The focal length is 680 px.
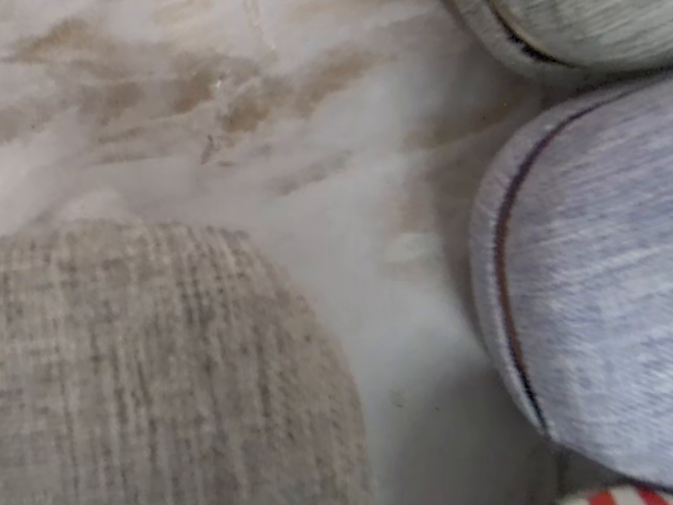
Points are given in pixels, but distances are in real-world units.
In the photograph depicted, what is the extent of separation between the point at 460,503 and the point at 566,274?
47 mm

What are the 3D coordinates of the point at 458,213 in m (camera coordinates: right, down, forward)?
(0.020, -0.007, 0.143)

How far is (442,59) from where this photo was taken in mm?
144

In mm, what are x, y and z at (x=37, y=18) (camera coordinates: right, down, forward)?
(-55, -41, 116)

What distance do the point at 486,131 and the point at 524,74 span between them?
1.2 centimetres

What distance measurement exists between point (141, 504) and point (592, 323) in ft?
0.26

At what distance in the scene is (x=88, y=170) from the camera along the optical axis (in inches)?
4.66

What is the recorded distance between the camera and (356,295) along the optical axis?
135mm

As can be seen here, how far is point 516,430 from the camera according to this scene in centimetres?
14.4

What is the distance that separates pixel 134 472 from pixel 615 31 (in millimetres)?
99

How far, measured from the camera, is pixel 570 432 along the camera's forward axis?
126 mm

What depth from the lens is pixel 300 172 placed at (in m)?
0.13

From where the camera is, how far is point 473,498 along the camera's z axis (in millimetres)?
141

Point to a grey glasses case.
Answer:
[94, 479]

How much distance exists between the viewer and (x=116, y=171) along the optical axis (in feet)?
0.40
